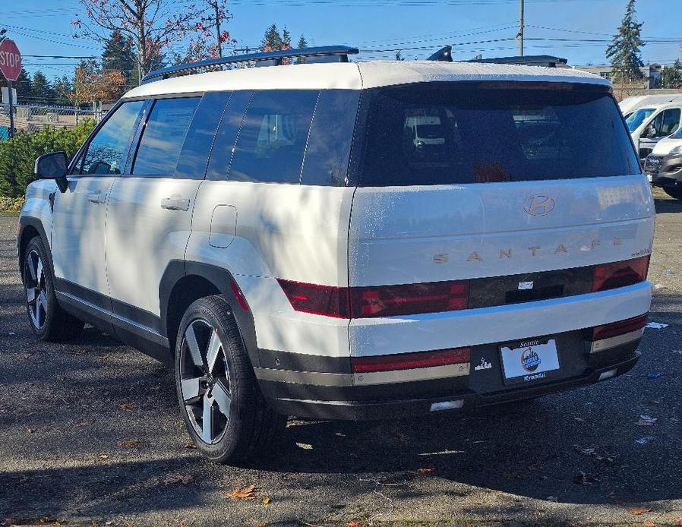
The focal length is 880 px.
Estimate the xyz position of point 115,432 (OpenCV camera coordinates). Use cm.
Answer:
(-126, 94, 491)

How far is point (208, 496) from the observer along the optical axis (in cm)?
406

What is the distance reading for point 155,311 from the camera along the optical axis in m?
4.91

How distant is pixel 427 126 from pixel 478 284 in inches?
28.2

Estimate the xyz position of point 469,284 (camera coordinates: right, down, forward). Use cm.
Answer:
(55, 9, 379)

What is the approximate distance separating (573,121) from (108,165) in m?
2.96

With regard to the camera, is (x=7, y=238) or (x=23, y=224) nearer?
(x=23, y=224)

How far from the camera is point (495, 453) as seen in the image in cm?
463

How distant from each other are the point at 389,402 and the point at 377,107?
1.26m

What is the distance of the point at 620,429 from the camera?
4.95 metres

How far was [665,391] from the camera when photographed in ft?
18.5

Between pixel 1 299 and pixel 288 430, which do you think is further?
pixel 1 299

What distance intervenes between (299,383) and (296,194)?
82cm

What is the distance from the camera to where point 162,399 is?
18.2 ft

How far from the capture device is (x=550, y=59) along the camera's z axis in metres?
4.75

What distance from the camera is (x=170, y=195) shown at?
185 inches

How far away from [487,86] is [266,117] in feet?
3.53

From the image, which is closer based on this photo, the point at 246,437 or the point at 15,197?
the point at 246,437

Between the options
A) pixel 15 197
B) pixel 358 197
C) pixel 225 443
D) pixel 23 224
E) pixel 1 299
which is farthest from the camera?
pixel 15 197

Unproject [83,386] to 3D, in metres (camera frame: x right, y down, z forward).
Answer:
(-1.68, 0.81, 5.78)

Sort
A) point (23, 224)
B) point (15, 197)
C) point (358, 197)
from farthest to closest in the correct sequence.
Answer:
point (15, 197) > point (23, 224) > point (358, 197)

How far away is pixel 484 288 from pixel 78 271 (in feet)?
10.3

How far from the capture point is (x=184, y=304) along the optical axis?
4727mm
